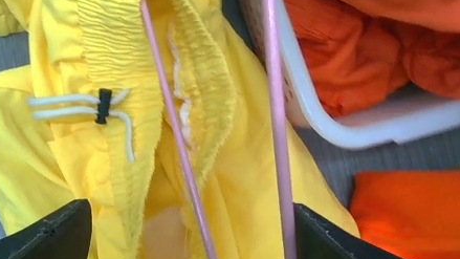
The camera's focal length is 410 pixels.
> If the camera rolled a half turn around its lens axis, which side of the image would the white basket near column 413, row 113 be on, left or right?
left
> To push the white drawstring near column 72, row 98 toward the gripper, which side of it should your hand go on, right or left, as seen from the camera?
left
